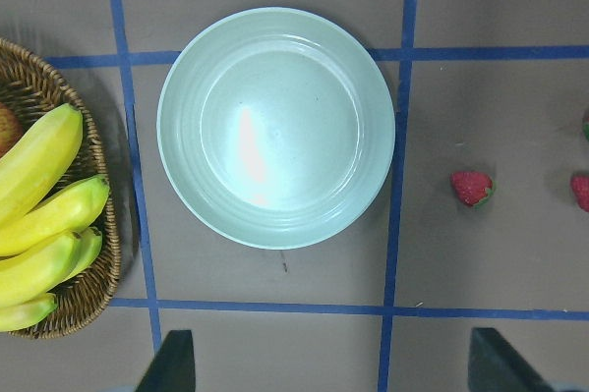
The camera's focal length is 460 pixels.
I need the plate at column 275, row 115 at the red strawberry at column 474, row 186. Do I move it left or right in the picture?
Right
In the camera frame, which vertical direction should the end effector take to reach the red strawberry at column 474, row 186: down or up?
Up
Is the gripper's fingertip position short of the plate at column 275, row 115 after moving 500 mm forward?
Nope
Image-space vertical direction of the plate at column 275, row 115 relative to the red strawberry at column 474, row 186: up or down?
Up
Would the fingertips move past the red strawberry at column 474, row 186 with the gripper advancing 96 mm?
Nope
